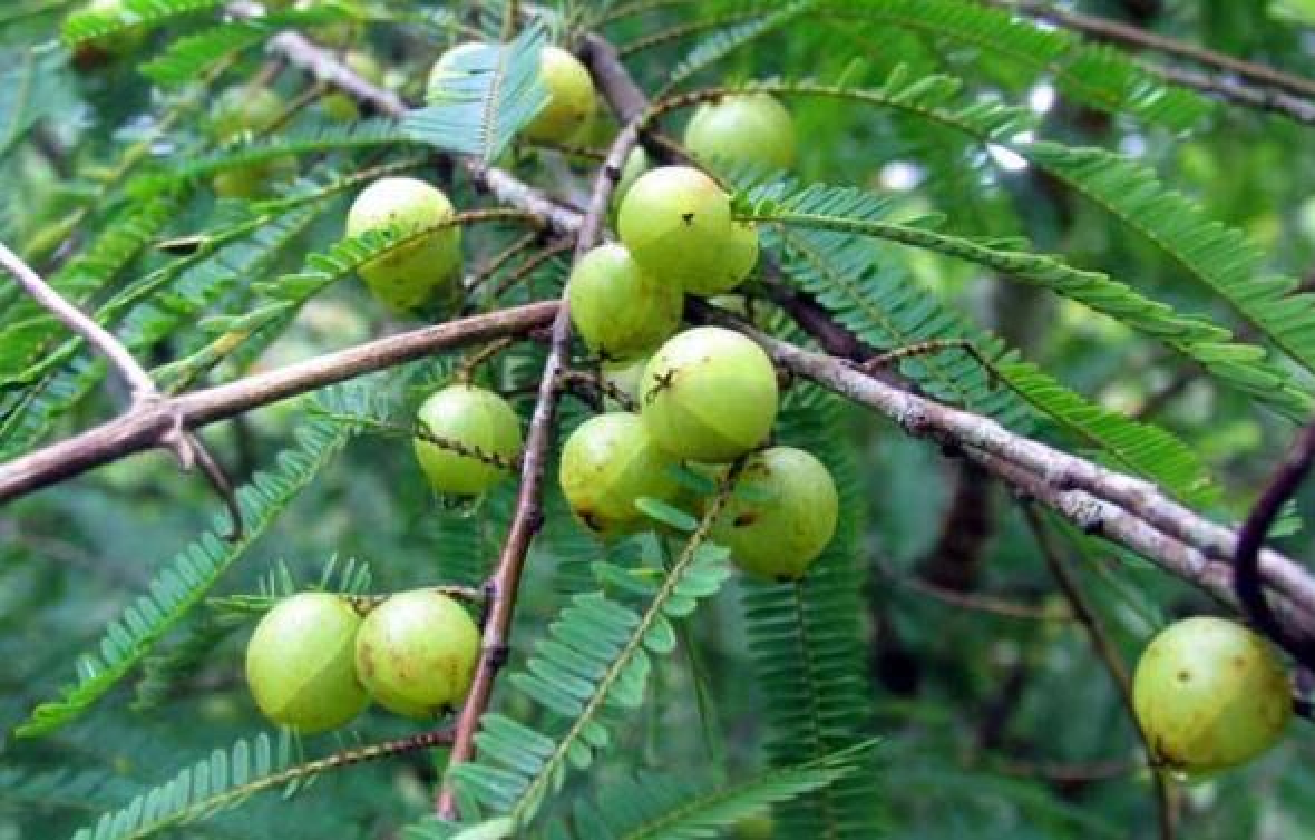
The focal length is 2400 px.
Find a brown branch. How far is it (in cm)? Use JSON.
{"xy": [529, 480], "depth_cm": 48.2}
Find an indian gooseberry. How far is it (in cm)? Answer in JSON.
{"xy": [1211, 696], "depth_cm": 43.5}
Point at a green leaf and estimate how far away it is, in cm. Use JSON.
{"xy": [190, 578], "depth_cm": 52.0}
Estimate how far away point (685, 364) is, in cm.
46.7
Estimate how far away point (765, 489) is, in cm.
48.3
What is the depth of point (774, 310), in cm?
58.8
